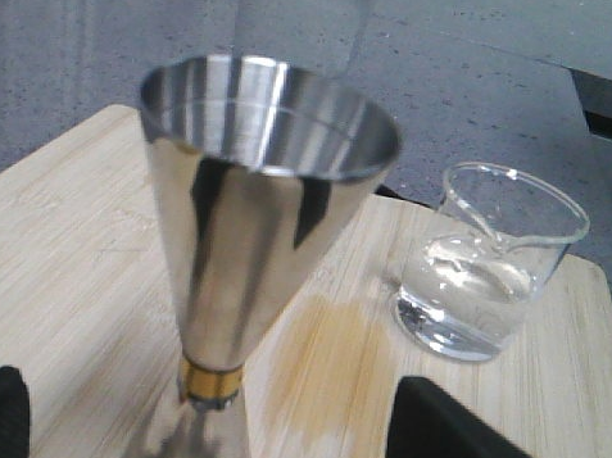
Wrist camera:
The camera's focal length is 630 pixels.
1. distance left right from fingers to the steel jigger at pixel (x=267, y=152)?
11 millimeters to the right.
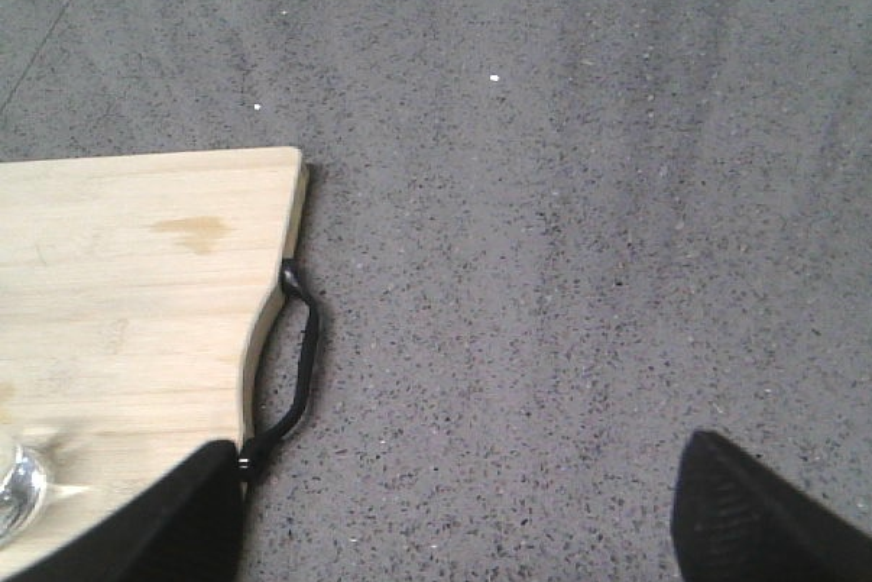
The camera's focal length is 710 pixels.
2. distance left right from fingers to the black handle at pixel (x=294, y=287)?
82 millimeters to the left.
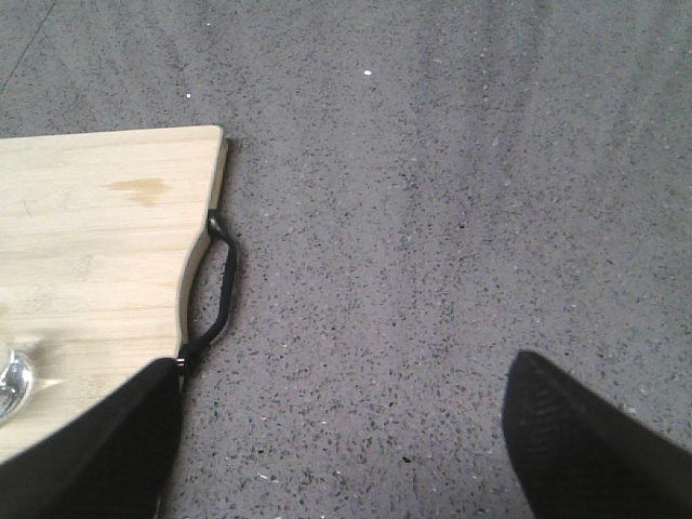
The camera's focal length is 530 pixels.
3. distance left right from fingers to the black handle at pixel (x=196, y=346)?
83 millimeters to the left.
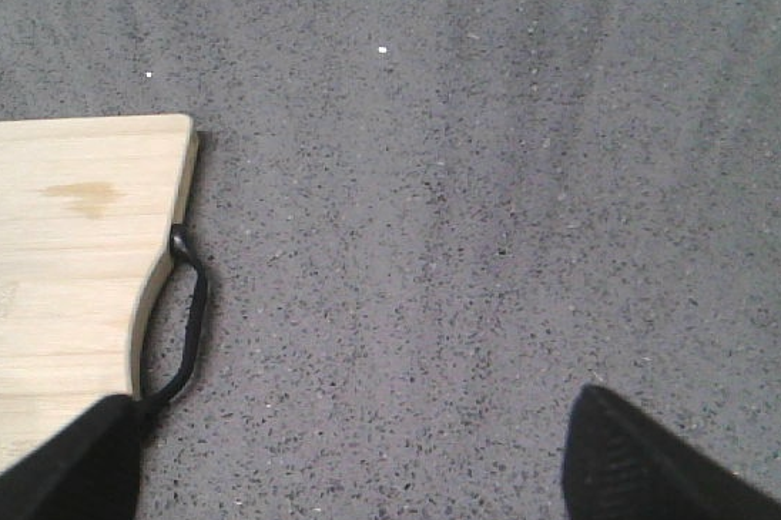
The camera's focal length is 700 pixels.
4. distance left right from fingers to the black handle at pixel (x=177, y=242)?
89 millimeters to the left.
